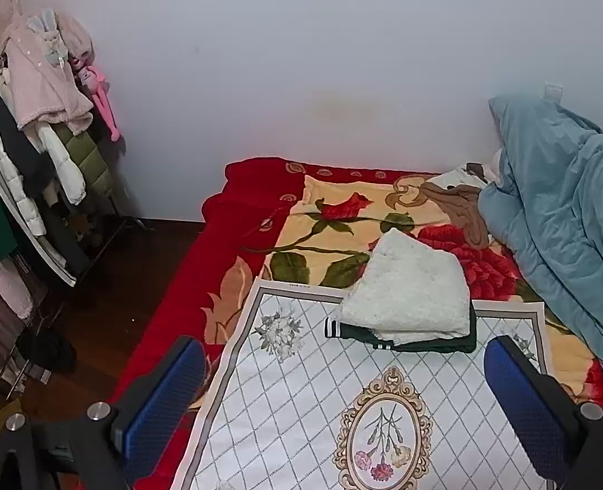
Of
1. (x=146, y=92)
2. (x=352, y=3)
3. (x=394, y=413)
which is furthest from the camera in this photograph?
(x=146, y=92)

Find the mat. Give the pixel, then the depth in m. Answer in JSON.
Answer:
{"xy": [283, 445], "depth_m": 0.586}

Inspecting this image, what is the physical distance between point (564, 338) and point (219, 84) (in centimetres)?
135.5

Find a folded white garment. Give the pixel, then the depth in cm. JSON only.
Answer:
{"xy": [409, 289], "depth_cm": 69.7}

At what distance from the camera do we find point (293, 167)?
1.28m

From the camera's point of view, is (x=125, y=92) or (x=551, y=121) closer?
(x=551, y=121)

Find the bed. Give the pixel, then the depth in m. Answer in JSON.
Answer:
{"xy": [165, 308], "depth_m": 0.879}

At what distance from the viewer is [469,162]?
1077 mm

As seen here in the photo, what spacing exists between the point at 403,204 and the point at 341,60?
20.05 inches

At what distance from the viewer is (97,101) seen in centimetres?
127.3

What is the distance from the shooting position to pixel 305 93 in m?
1.11

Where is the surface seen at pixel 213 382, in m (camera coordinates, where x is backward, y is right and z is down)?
(-0.706, -0.199, 0.300)

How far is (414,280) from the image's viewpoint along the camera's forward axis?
70.8 cm

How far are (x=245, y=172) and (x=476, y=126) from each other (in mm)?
850

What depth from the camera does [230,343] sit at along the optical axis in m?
0.77

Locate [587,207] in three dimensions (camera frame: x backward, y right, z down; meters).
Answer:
(-0.610, 0.672, -0.086)

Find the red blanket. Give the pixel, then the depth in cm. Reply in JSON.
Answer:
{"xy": [249, 199], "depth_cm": 117.7}

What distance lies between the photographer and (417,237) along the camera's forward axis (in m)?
0.93

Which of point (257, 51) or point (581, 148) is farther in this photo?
point (257, 51)

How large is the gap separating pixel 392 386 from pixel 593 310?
1.609 feet

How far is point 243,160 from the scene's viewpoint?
4.526 ft
